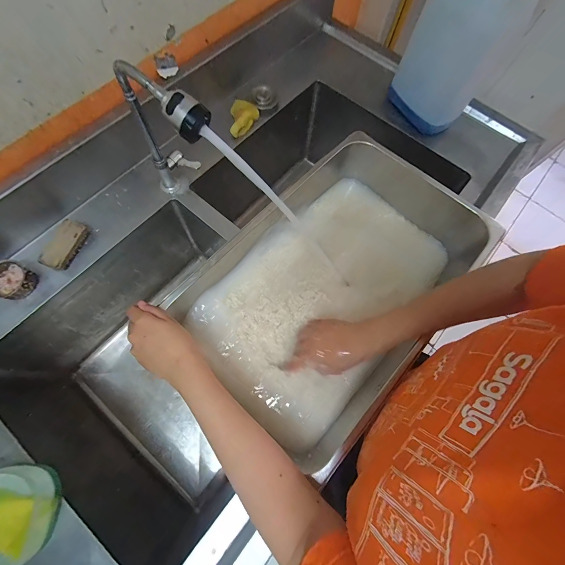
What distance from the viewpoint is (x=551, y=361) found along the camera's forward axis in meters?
0.208

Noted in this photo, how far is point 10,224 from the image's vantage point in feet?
1.891

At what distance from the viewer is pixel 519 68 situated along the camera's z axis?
92.0 cm

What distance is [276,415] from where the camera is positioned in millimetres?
431

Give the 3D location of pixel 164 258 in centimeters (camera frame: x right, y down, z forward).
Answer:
(-31.0, -6.2, 74.5)

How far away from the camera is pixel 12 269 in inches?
21.21

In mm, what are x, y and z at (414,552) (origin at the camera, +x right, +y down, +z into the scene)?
(88, 180, 189)

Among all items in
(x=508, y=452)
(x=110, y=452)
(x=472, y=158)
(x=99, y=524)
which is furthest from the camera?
(x=472, y=158)

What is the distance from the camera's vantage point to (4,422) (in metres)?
0.475

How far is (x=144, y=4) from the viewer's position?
0.498m

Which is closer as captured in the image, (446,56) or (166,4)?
(166,4)

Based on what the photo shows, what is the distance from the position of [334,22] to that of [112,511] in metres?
1.287

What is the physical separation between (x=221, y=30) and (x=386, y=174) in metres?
0.497

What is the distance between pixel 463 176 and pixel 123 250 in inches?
33.23

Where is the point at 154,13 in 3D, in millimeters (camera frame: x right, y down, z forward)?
(-234, -494, 519)

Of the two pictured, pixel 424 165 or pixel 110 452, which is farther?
pixel 424 165

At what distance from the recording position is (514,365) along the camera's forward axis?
22.4 cm

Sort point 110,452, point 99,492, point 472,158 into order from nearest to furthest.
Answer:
point 99,492
point 110,452
point 472,158

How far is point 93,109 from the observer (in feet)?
1.795

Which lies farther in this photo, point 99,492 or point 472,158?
point 472,158

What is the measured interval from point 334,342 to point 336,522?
0.200m

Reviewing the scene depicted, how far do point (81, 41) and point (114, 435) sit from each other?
2.628ft
